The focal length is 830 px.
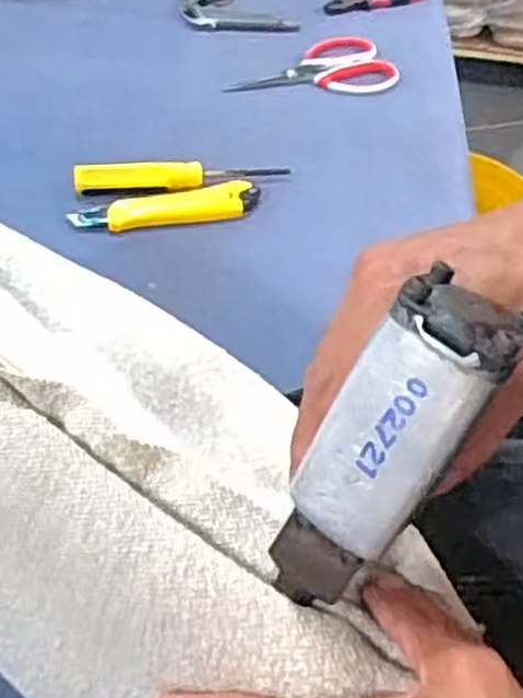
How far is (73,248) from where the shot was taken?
2.268 feet

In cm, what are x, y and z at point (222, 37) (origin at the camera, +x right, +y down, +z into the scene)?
(-4.5, -35.7, 91.0)

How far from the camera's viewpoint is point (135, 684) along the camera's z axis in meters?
0.375

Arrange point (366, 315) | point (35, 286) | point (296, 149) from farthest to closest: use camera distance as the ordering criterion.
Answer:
point (296, 149) > point (35, 286) > point (366, 315)

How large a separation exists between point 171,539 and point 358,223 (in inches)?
19.24

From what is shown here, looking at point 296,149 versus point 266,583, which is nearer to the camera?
point 266,583

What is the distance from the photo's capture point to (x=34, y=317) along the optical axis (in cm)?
40.7

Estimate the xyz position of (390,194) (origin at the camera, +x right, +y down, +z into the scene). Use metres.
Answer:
(0.125, -0.150, 0.791)

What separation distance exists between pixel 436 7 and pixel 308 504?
0.909 m

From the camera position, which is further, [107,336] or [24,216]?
[24,216]

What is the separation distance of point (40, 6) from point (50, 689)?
2.596 ft

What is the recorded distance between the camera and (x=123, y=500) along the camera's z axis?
33.8 cm

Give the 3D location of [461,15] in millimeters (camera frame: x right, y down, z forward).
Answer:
(542, -897, 2129)

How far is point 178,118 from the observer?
0.795 meters

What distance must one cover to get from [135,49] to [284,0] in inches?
9.00

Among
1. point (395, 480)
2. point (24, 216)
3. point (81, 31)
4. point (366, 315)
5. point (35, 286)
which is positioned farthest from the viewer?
point (81, 31)

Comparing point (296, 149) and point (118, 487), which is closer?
point (118, 487)

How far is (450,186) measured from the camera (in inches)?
31.78

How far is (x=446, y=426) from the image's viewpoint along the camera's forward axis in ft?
0.863

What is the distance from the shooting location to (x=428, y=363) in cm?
25.9

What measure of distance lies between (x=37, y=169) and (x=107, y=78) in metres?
0.158

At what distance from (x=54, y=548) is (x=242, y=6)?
791 millimetres

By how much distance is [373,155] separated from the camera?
814 millimetres
